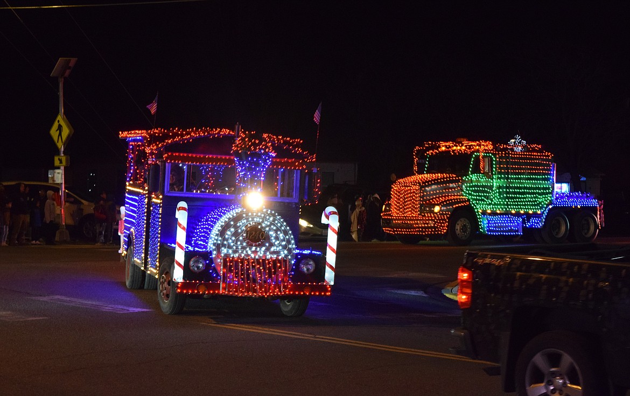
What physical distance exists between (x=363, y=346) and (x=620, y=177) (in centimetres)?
6181

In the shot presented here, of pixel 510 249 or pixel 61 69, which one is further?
pixel 61 69

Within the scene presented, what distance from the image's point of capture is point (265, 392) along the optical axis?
278 inches

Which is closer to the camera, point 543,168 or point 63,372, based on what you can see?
point 63,372

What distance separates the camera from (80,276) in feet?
50.6

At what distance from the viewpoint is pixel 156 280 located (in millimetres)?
14062

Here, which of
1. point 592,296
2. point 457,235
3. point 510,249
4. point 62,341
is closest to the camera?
point 592,296

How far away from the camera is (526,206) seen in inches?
1041

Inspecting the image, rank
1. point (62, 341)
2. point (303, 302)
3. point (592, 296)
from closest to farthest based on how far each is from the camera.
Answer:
point (592, 296) < point (62, 341) < point (303, 302)

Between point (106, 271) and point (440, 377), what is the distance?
10.1 m

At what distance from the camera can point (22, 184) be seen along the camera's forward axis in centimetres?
2369

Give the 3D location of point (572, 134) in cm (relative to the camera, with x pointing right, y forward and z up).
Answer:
(1388, 4684, 341)

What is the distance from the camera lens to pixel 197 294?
35.4ft

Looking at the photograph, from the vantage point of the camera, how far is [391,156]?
147 feet

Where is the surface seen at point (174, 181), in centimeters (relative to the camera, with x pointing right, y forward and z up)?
(-198, 1221, 23)

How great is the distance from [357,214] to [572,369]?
21769 mm

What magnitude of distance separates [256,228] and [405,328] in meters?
2.30

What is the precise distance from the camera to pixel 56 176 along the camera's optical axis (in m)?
25.8

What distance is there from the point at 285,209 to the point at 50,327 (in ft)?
12.3

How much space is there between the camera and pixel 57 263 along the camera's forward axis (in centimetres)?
1770

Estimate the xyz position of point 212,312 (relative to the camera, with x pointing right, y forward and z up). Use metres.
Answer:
(-1.39, 11.79, -1.55)

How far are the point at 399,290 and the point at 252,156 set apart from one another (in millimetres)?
4309

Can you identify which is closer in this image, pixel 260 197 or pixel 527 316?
pixel 527 316
